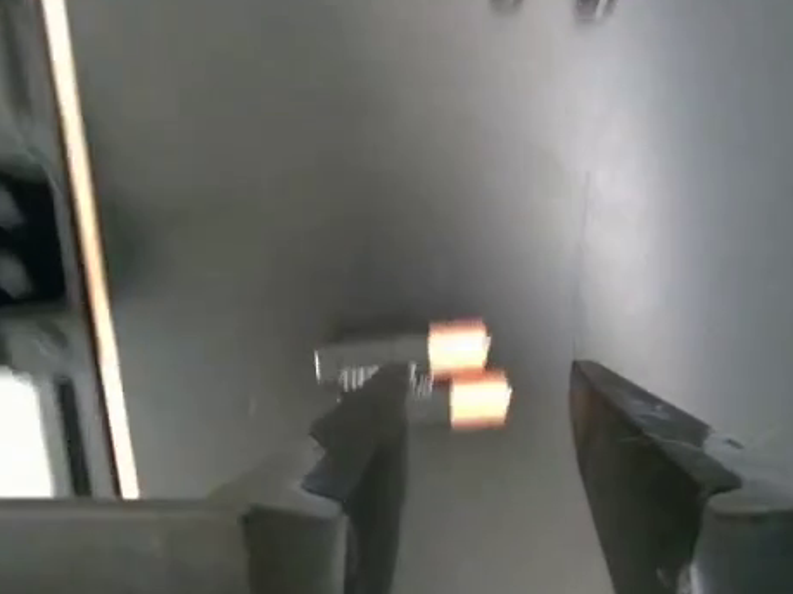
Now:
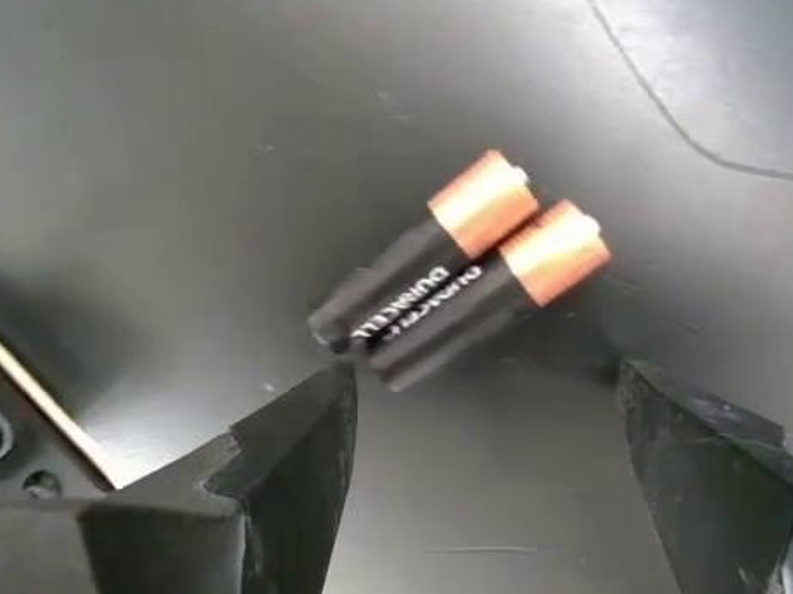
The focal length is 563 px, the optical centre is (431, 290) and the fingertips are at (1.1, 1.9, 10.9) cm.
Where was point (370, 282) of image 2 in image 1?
[372, 354]
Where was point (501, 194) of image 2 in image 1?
[471, 350]
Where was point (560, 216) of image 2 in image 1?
[493, 382]
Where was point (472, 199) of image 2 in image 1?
[454, 345]
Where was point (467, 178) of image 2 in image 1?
[458, 329]
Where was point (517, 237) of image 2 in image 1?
[465, 378]
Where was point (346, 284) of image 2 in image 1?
[355, 346]
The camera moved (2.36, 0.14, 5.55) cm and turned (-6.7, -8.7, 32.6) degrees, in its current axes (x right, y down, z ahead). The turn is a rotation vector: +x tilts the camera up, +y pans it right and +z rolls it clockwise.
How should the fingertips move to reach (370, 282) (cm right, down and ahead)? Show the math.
Same point in image 1: (372, 354)
Lens distortion: small
Without the rotation = (372, 354) rotated by (6.7, 8.7, -32.6) degrees = (479, 289)
Shift in x = 479 - 370 = 109 px
Pixels from centre = 479 - 431 = 48 px
Depth = (focal length * move right - pixels from centre * move ahead) / shift = (563 * 2.36 - 48 * 5.55) / 109 = (1328.68 - 266.4) / 109 = 1062.28 / 109 = 9.7 cm
Right of the camera = (x - centre x) * depth / focal length = (370 - 431) * 9.7 / 563 = -1.1 cm
Down from the camera = (y - centre y) * depth / focal length = (282 - 290) * 9.7 / 563 = -0.1 cm
Offset = (right, down, depth) - fingertips = (-1.1, -0.1, 9.7) - (1.1, 1.9, 10.9) = (-2.2, -2.0, -1.2) cm
Is that point where the fingertips would close? no
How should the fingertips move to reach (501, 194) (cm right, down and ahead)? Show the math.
Same point in image 1: (471, 350)
Lens distortion: small
Without the rotation = (471, 350) rotated by (6.7, 8.7, -32.6) degrees = (562, 232)
Shift in x = 562 - 501 = 61 px
Pixels from centre = 562 - 431 = 131 px
Depth = (focal length * move right - pixels from centre * move ahead) / shift = (563 * 2.36 - 131 * 5.55) / 61 = (1328.68 - 727.05) / 61 = 601.63 / 61 = 9.9 cm
Right of the camera = (x - centre x) * depth / focal length = (501 - 431) * 9.9 / 563 = 1.2 cm
Down from the camera = (y - centre y) * depth / focal length = (194 - 290) * 9.9 / 563 = -1.7 cm
Offset = (right, down, depth) - fingertips = (1.2, -1.7, 9.9) - (1.1, 1.9, 10.9) = (0.1, -3.6, -1.0) cm
Is that point where the fingertips would close? no
